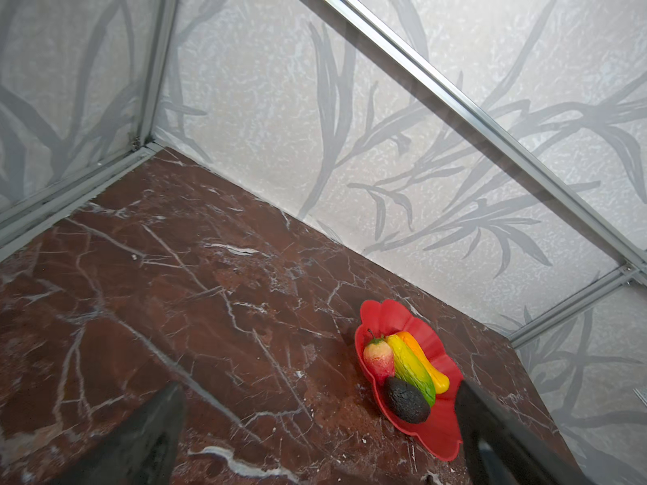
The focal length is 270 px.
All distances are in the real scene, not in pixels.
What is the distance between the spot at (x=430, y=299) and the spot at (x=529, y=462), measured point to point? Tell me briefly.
Estimated: 77.1cm.
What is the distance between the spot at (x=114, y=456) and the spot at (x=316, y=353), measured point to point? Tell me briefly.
Estimated: 39.7cm.
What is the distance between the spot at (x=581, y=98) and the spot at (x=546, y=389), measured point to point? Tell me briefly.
Estimated: 73.0cm.
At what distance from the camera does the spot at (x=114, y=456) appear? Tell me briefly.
Close to 6.4cm.
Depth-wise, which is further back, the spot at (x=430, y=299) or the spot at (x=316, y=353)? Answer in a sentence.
That would be the spot at (x=430, y=299).
